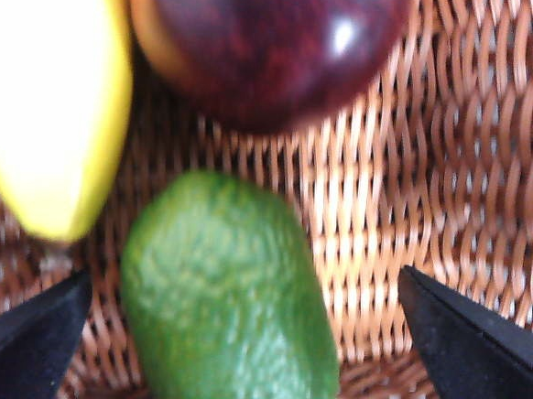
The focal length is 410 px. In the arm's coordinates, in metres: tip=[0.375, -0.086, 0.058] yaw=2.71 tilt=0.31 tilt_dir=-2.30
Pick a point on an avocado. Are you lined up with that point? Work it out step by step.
Avocado: pixel (226, 294)
Spot straight below the gripper: (250, 279)
Error right in the picture: about -0.007 m
Error up in the picture: about 0.004 m
Picture right, in the arm's axes = (cos(yaw), sin(yaw)) = (cos(2.71), sin(2.71)) = (-0.908, 0.418)
Picture up, in the arm's axes = (-sin(yaw), cos(yaw)) = (-0.418, -0.908)
Move = error right * picture right + error up * picture up = -0.007 * (-0.908, 0.418) + 0.004 * (-0.418, -0.908) = (0.005, -0.007) m
Target = tip + move = (0.375, -0.086) + (0.005, -0.007) = (0.380, -0.093) m
Distance to move = sqrt(0.005^2 + (-0.007)^2) = 0.009 m
Lined up (within 0.02 m)? 0.009 < 0.02, so yes
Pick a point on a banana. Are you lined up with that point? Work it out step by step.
Banana: pixel (43, 88)
Spot straight below the gripper: (250, 279)
Error right in the picture: about -0.051 m
Error up in the picture: about 0.053 m
Picture right, in the arm's axes = (cos(yaw), sin(yaw)) = (cos(2.71), sin(2.71)) = (-0.908, 0.418)
Picture up, in the arm's axes = (-sin(yaw), cos(yaw)) = (-0.418, -0.908)
Move = error right * picture right + error up * picture up = -0.051 * (-0.908, 0.418) + 0.053 * (-0.418, -0.908) = (0.024, -0.069) m
Target = tip + move = (0.375, -0.086) + (0.024, -0.069) = (0.399, -0.155) m
Distance to move = sqrt(0.024^2 + (-0.069)^2) = 0.073 m
Lined up (within 0.02 m)? 0.073 >= 0.02, so no
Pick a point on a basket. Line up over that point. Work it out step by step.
Basket: pixel (423, 188)
Spot straight below the gripper: (250, 279)
Error right in the picture: about 0.066 m
Error up in the picture: about 0.024 m
Picture right, in the arm's axes = (cos(yaw), sin(yaw)) = (cos(2.71), sin(2.71)) = (-0.908, 0.418)
Picture up, in the arm's axes = (-sin(yaw), cos(yaw)) = (-0.418, -0.908)
Move = error right * picture right + error up * picture up = 0.066 * (-0.908, 0.418) + 0.024 * (-0.418, -0.908) = (-0.070, 0.006) m
Target = tip + move = (0.375, -0.086) + (-0.070, 0.006) = (0.305, -0.080) m
Distance to move = sqrt((-0.070)^2 + 0.006^2) = 0.070 m
Lined up to begin with (within 0.02 m)? 0.070 >= 0.02, so no
